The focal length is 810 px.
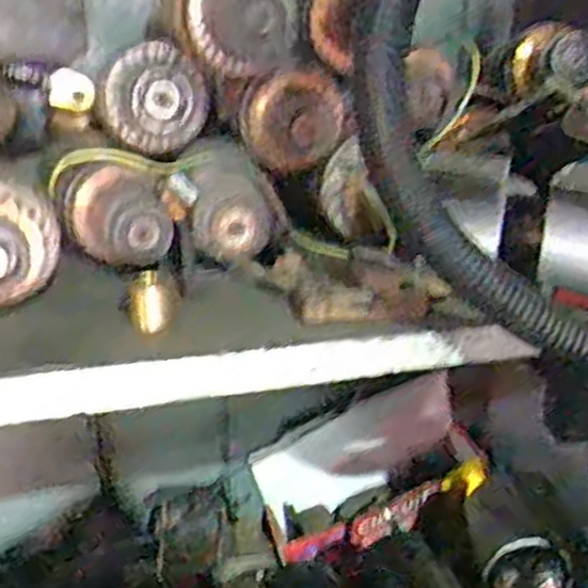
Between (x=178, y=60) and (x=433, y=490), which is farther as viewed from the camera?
(x=433, y=490)

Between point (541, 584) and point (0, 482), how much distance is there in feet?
1.279

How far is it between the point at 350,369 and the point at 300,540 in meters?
0.346

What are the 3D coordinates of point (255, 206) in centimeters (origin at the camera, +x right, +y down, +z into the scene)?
(-1.7, -3.9, 37.1)

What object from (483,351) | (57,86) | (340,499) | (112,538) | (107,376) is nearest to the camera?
(107,376)

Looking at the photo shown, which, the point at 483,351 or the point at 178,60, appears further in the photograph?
the point at 178,60

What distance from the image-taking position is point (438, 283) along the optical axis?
1.072 feet

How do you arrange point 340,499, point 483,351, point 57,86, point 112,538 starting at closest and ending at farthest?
1. point 483,351
2. point 57,86
3. point 112,538
4. point 340,499

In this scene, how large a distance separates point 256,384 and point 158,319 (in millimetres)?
51

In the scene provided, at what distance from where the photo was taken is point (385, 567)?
0.596 m

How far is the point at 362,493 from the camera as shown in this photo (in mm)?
687

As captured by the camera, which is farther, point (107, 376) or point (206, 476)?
point (206, 476)

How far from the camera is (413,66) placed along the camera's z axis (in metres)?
0.408

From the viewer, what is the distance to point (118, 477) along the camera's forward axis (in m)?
0.616

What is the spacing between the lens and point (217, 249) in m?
0.365

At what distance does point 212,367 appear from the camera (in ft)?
0.997

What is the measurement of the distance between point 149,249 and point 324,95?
0.337 feet

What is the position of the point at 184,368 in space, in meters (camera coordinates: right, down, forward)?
(-0.040, 0.028, 0.301)

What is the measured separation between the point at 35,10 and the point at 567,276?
27.3cm

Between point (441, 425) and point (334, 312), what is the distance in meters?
0.400

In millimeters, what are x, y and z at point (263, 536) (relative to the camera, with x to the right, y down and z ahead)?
(-24, 190, 627)

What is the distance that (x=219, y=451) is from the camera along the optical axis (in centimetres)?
63.1

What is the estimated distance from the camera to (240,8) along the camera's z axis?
0.336 metres
